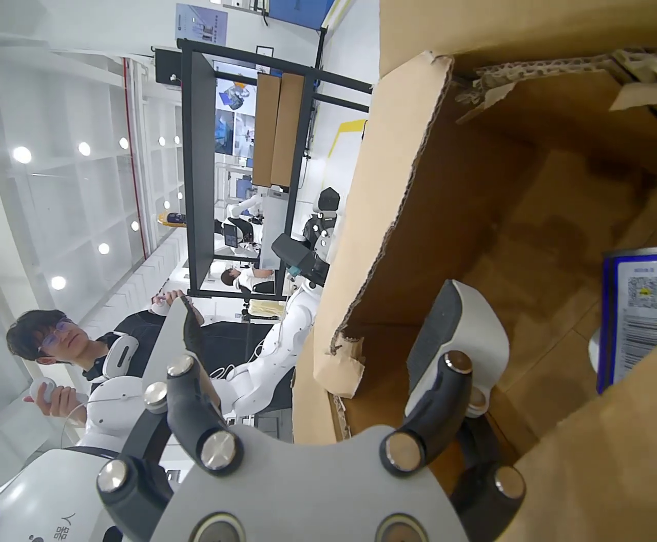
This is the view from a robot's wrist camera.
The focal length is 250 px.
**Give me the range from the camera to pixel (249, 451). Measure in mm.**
63 mm or so.

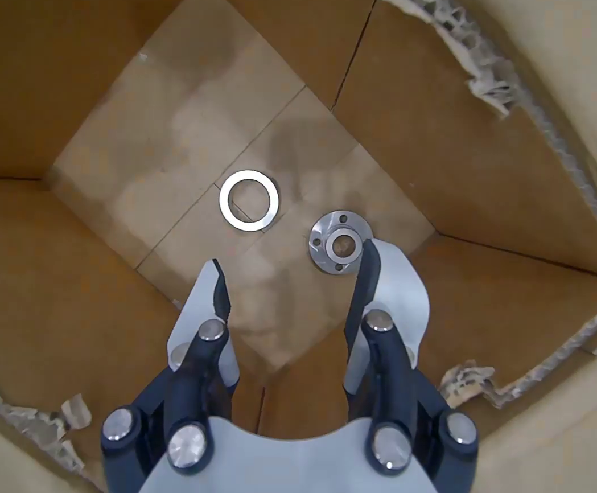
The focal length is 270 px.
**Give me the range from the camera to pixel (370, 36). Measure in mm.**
120 mm or so.

